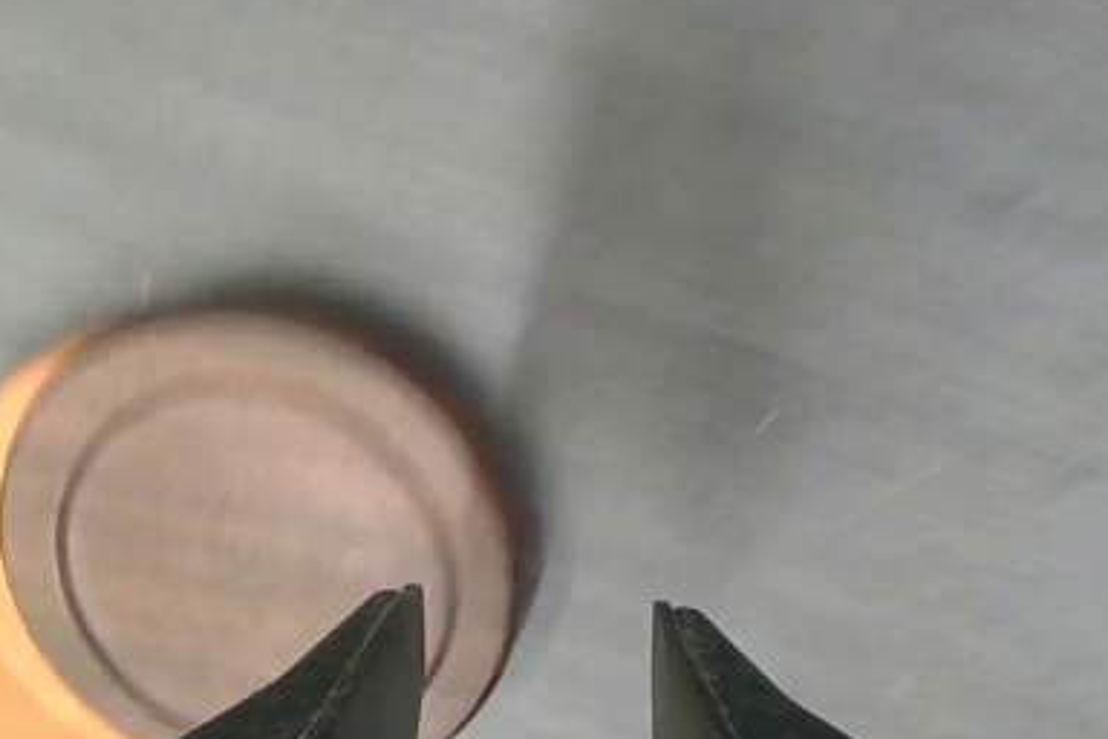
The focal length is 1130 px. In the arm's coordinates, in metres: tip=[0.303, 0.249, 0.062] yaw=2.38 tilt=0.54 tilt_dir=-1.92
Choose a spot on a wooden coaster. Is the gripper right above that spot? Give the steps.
Wooden coaster: pixel (223, 474)
Spot straight below the gripper: (598, 499)
Gap right in the image ≈ -0.062 m
Gap up in the image ≈ 0.003 m
Image right, in the arm's axes = (cos(yaw), sin(yaw)) = (cos(2.38), sin(2.38)) = (-0.724, 0.690)
Image up, in the arm's axes = (-sin(yaw), cos(yaw)) = (-0.690, -0.724)
Move = gap right × image right + gap up × image up = -0.062 × (-0.724, 0.690) + 0.003 × (-0.690, -0.724) = (0.043, -0.045) m
Goal = tip + move = (0.303, 0.249) + (0.043, -0.045) = (0.346, 0.204) m
Length of the move = √(0.043² + (-0.045)²) = 0.062 m
Lined up (within 0.02 m)? 0.062 ≥ 0.02, so no
